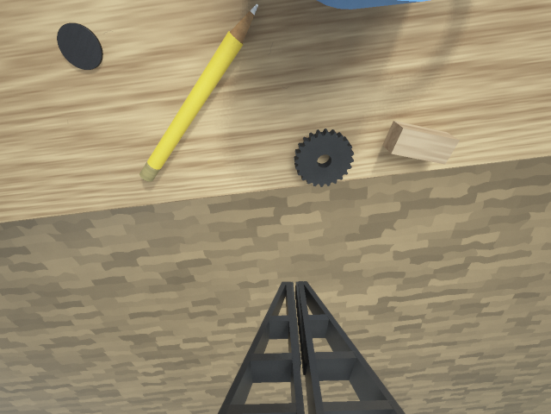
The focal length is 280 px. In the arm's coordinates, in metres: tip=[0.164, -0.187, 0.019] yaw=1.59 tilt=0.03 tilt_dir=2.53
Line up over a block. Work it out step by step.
Block: at (419, 142)
Spot straight below the gripper: (279, 167)
Gap right in the picture ≈ 0.093 m
Gap up in the picture ≈ 0.025 m
Picture right, in the arm's axes = (cos(yaw), sin(yaw)) = (cos(1.59), sin(1.59)) = (-0.019, 1.000)
Picture up, in the arm's axes = (-sin(yaw), cos(yaw)) = (-1.000, -0.019)
Move = gap right · picture right + gap up · picture up = 0.093 · (-0.019, 1.000) + 0.025 · (-1.000, -0.019) = (-0.027, 0.093) m
New position = tip + move = (0.164, -0.187) + (-0.027, 0.093) = (0.137, -0.094) m
Distance to move = √((-0.027)² + 0.093²) = 0.097 m
Lined up before moving (within 0.02 m)? 0.097 ≥ 0.02, so no
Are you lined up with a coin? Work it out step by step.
Coin: at (79, 46)
Spot straight below the gripper: (279, 167)
Gap right in the picture ≈ -0.115 m
Gap up in the picture ≈ 0.080 m
Picture right, in the arm's axes = (cos(yaw), sin(yaw)) = (cos(1.59), sin(1.59)) = (-0.019, 1.000)
Picture up, in the arm's axes = (-sin(yaw), cos(yaw)) = (-1.000, -0.019)
Move = gap right · picture right + gap up · picture up = -0.115 · (-0.019, 1.000) + 0.080 · (-1.000, -0.019) = (-0.078, -0.117) m
New position = tip + move = (0.164, -0.187) + (-0.078, -0.117) = (0.086, -0.304) m
Distance to move = √((-0.078)² + (-0.117)²) = 0.141 m
Lined up (within 0.02 m)? 0.141 ≥ 0.02, so no
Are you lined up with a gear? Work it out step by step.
Gear: at (318, 148)
Spot straight below the gripper: (279, 167)
Gap right in the picture ≈ 0.027 m
Gap up in the picture ≈ 0.018 m
Picture right, in the arm's axes = (cos(yaw), sin(yaw)) = (cos(1.59), sin(1.59)) = (-0.019, 1.000)
Picture up, in the arm's axes = (-sin(yaw), cos(yaw)) = (-1.000, -0.019)
Move = gap right · picture right + gap up · picture up = 0.027 · (-0.019, 1.000) + 0.018 · (-1.000, -0.019) = (-0.019, 0.027) m
New position = tip + move = (0.164, -0.187) + (-0.019, 0.027) = (0.145, -0.160) m
Distance to move = √((-0.019)² + 0.027²) = 0.033 m
Lined up (within 0.02 m)? 0.033 ≥ 0.02, so no
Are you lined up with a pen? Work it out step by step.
Pen: at (198, 96)
Spot straight below the gripper: (279, 167)
Gap right in the picture ≈ -0.051 m
Gap up in the picture ≈ 0.054 m
Picture right, in the arm's axes = (cos(yaw), sin(yaw)) = (cos(1.59), sin(1.59)) = (-0.019, 1.000)
Picture up, in the arm's axes = (-sin(yaw), cos(yaw)) = (-1.000, -0.019)
Move = gap right · picture right + gap up · picture up = -0.051 · (-0.019, 1.000) + 0.054 · (-1.000, -0.019) = (-0.053, -0.052) m
New position = tip + move = (0.164, -0.187) + (-0.053, -0.052) = (0.111, -0.239) m
Distance to move = √((-0.053)² + (-0.052)²) = 0.074 m
Lined up (within 0.02 m)? 0.074 ≥ 0.02, so no
